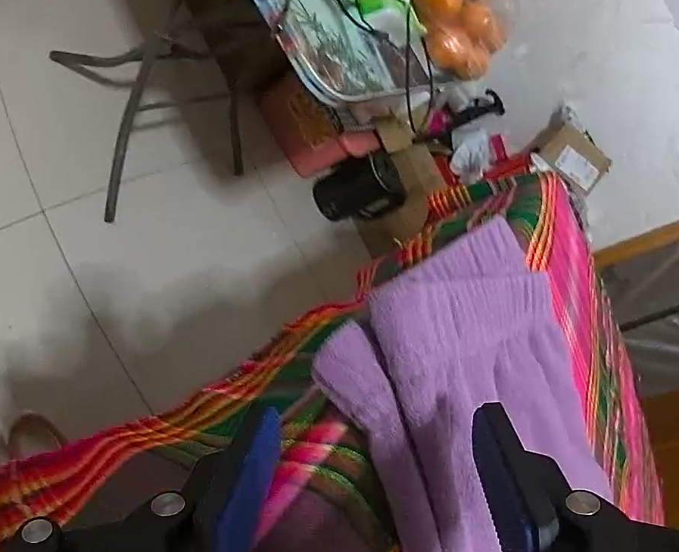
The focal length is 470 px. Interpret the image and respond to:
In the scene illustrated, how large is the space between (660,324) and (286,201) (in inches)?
62.24

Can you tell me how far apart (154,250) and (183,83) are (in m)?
0.471

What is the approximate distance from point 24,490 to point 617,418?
534 millimetres

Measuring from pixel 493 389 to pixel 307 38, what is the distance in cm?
40.9

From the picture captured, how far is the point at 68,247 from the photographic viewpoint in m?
0.734

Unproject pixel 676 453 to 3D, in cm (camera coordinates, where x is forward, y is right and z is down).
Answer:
(129.7, 123.0, 65.1)

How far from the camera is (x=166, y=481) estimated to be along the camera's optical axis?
4.70 inches

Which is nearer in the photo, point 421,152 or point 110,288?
point 110,288

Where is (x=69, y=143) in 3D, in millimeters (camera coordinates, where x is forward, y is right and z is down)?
(783, -536, -262)

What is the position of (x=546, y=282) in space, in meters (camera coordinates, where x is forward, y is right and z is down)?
(0.223, 0.106, 0.003)

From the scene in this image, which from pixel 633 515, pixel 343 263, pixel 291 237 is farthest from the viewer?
pixel 343 263

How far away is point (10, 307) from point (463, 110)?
1351mm

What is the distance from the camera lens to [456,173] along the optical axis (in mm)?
1373

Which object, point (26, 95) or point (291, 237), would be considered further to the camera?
point (291, 237)

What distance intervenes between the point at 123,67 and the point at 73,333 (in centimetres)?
62.9

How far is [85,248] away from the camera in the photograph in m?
0.762

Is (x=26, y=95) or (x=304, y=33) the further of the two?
(x=26, y=95)

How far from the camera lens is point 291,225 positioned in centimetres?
123.2

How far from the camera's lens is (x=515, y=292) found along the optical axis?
0.654ft

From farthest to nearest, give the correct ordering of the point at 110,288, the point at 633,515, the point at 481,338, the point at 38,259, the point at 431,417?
the point at 110,288 → the point at 38,259 → the point at 633,515 → the point at 481,338 → the point at 431,417

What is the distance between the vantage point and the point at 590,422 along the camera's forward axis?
335 mm

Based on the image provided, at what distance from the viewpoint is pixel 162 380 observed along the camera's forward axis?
0.807 meters

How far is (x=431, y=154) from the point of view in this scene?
1.356 m
